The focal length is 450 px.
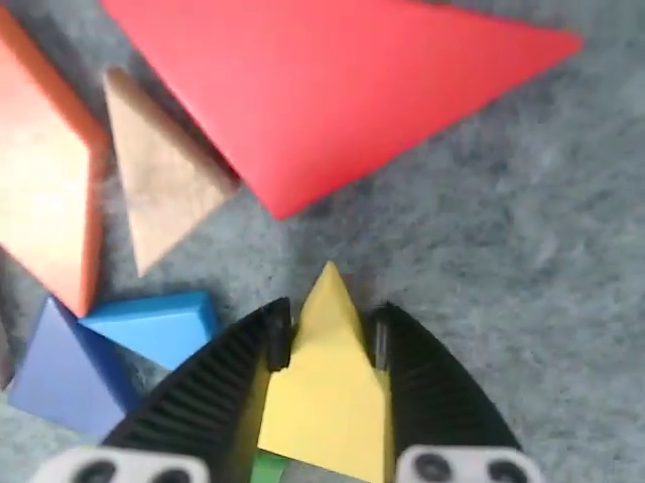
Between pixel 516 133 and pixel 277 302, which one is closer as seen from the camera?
pixel 516 133

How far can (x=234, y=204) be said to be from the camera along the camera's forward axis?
109 millimetres

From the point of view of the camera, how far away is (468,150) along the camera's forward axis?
0.100 m

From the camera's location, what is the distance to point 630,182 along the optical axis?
0.333 ft

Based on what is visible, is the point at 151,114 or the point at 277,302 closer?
the point at 151,114

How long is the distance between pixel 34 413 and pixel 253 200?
0.317 ft

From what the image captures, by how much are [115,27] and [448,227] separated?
0.084m

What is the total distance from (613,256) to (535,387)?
1.80 inches

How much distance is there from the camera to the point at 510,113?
0.096m

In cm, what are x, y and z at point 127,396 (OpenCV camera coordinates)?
(-6.0, 4.6, 13.4)

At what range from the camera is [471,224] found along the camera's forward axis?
0.108 metres

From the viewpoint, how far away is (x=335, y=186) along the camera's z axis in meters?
0.097

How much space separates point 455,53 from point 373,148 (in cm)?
2.3

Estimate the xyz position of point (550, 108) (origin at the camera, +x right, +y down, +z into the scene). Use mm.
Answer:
(45, -28, 95)

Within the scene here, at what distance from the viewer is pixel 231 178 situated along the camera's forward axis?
103mm

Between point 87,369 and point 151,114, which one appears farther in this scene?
point 87,369

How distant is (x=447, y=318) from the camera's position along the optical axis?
12.2cm
